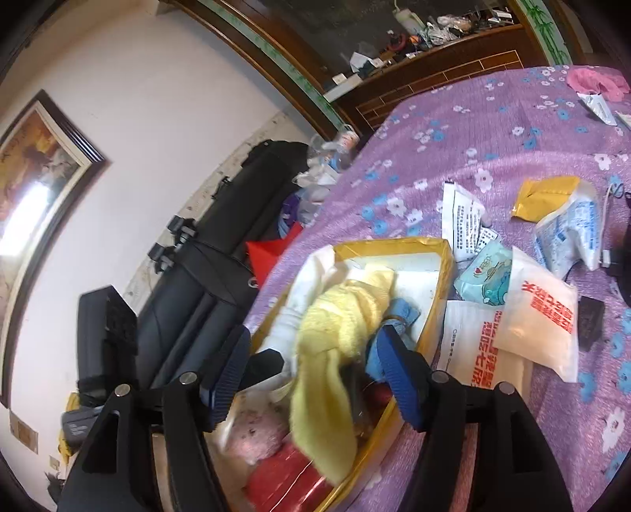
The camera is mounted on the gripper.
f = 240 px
**At which pixel can you see a yellow towel, and how far away, in centimeters?**
x=339, y=331, 15 cm

